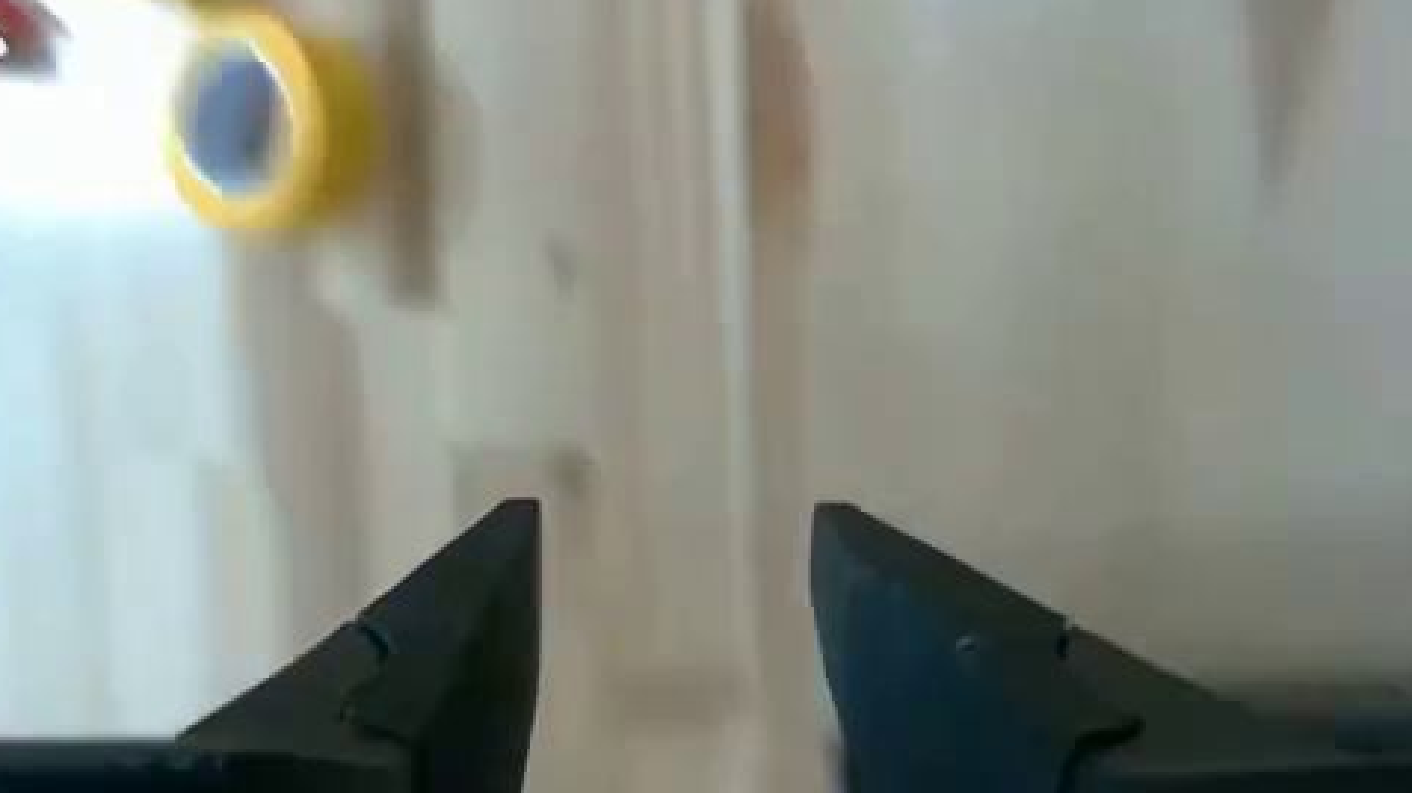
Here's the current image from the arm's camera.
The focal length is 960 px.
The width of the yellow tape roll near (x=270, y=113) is 6.0 centimeters.
